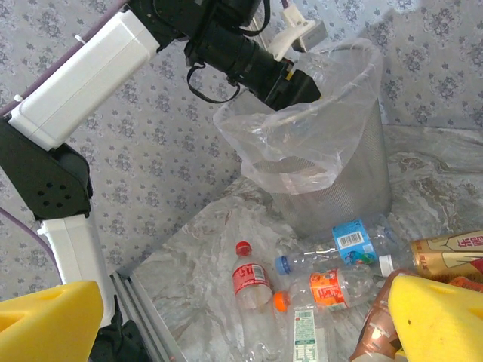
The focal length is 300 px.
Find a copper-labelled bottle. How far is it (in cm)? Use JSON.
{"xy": [378, 338], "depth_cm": 34.8}
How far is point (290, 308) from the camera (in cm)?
41.9
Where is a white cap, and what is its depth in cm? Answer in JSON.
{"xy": [385, 260], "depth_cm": 42.1}
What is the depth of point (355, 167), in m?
0.449
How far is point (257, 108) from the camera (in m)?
0.591
